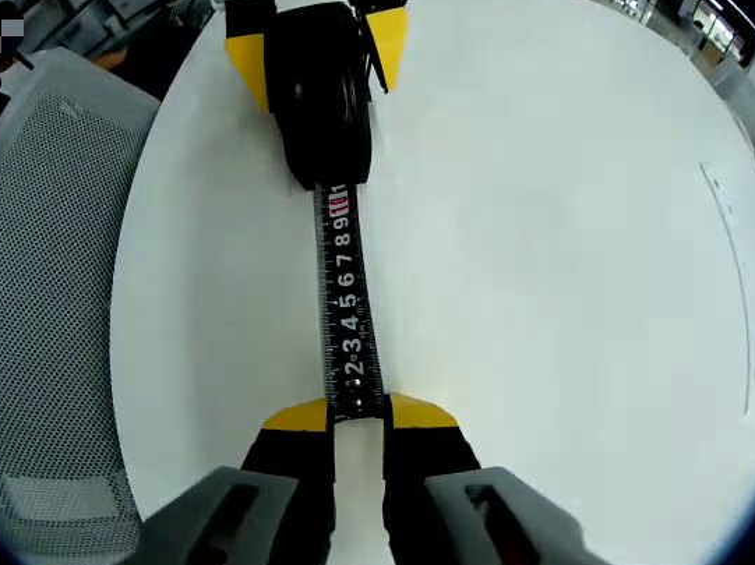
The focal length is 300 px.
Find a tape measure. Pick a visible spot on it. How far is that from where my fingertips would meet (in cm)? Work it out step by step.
Where the fingertips would meet: pixel (371, 396), depth ≈ 12.5 cm
Tape measure: pixel (353, 382), depth ≈ 11.8 cm
Forward = object depth − fingertip depth = 11.8 − 12.5 = -0.7 cm
Right of the fingertips ≈ -0.8 cm
Down from the fingertips ≈ -1.0 cm
Total distance = √(forward² + right² + down²) = √((-0.7)² + (-0.8)² + (-1.0)²) = 1.5 cm
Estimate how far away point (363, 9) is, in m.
0.105
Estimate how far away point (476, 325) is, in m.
0.132
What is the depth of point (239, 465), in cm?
11.9
